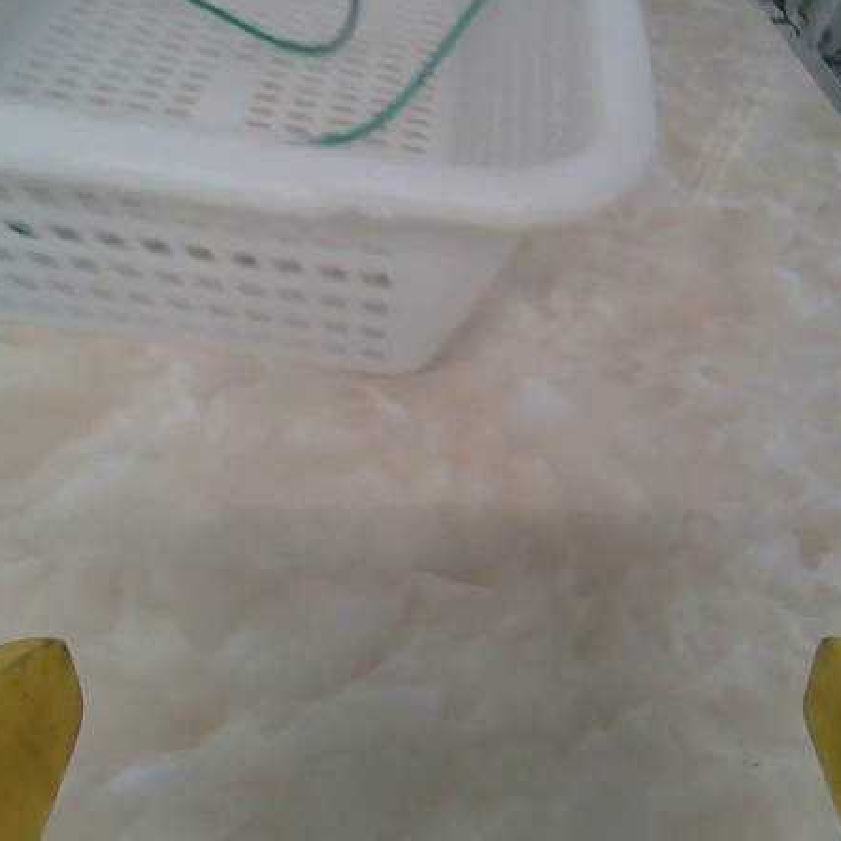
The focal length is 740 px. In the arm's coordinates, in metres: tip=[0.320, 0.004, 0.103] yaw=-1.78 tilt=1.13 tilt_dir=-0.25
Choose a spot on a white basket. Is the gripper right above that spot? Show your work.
White basket: pixel (70, 151)
Where the gripper would land: (409, 811)
Error right in the picture ≈ -0.066 m
Error up in the picture ≈ 0.081 m
Picture right, in the arm's axes = (cos(yaw), sin(yaw)) = (cos(-1.78), sin(-1.78)) = (-0.208, -0.978)
Picture up, in the arm's axes = (-sin(yaw), cos(yaw)) = (0.978, -0.208)
Move = error right × picture right + error up × picture up = -0.066 × (-0.208, -0.978) + 0.081 × (0.978, -0.208) = (0.093, 0.048) m
New position = tip + move = (0.320, 0.004) + (0.093, 0.048) = (0.413, 0.052) m
Length of the move = √(0.093² + 0.048²) = 0.105 m
Lined up (within 0.02 m)? 0.105 ≥ 0.02, so no
